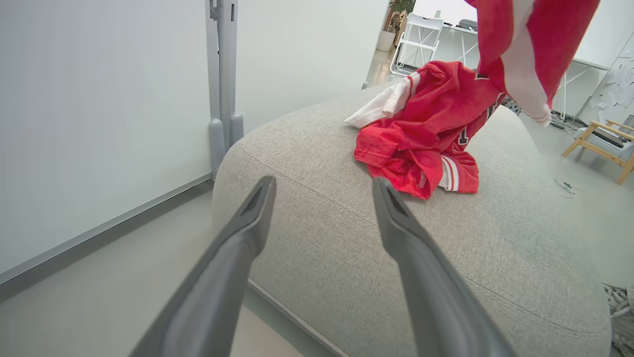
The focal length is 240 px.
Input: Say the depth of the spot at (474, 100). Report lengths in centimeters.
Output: about 29.3 centimeters
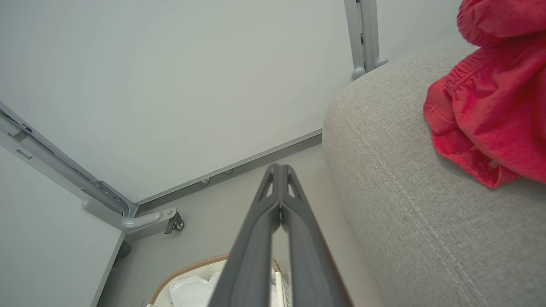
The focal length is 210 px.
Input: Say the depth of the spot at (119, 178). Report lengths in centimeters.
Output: about 74.8 centimeters
